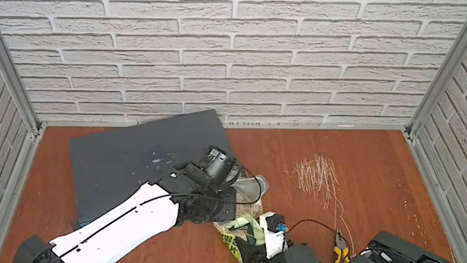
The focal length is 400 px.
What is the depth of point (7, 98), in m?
1.12
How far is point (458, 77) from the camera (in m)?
1.07
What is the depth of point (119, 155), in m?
1.11
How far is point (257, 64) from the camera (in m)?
1.10
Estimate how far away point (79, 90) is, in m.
1.17
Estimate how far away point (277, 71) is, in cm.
111.8
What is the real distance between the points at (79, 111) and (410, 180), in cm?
99.0
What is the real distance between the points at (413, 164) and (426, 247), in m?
0.27
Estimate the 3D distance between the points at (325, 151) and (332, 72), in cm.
22.7
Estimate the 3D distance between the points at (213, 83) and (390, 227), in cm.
61.3
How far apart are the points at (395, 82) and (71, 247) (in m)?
1.03
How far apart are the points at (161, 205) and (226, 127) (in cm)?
71.1
